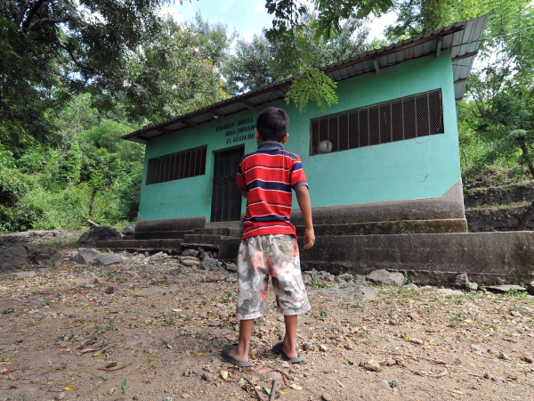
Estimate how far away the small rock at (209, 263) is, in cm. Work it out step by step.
Edge pixels: (201, 263), (216, 263)
True span ~ 33.3 cm
Span in the image = 216 - 201 = 15 px
Focal length ~ 290 px
Distance from the camera = focal length * true span / span in the image = 290 * 33.3 / 15 = 643.8 cm
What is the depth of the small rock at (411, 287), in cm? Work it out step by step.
Edge pixels: (402, 286), (419, 288)
True span ~ 23.9 cm
Span in the image = sqrt((419 - 402)**2 + (288 - 286)**2) = 17 px
Distance from the camera = focal length * true span / span in the image = 290 * 23.9 / 17 = 407.7 cm
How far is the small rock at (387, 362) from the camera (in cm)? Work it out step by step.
Edge pixels: (378, 362), (395, 362)
True span ~ 12.2 cm
Span in the image = 395 - 378 = 17 px
Distance from the camera = focal length * true span / span in the image = 290 * 12.2 / 17 = 208.1 cm
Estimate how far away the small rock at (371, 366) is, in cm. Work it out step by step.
Edge pixels: (362, 365), (380, 365)
True span ~ 12.1 cm
Span in the image = 380 - 362 = 18 px
Distance from the camera = focal length * true span / span in the image = 290 * 12.1 / 18 = 194.9 cm
